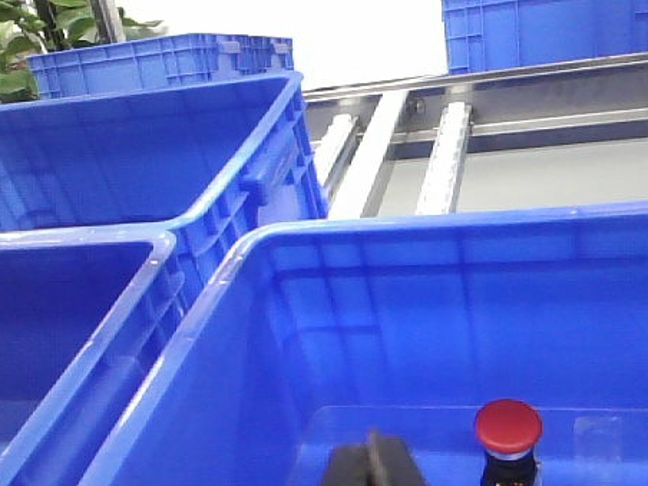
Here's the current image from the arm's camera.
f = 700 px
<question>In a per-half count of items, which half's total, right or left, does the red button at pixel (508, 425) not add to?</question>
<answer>left</answer>
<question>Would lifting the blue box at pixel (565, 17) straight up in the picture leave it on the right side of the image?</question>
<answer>yes</answer>
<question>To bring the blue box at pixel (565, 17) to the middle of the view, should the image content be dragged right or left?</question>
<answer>left</answer>
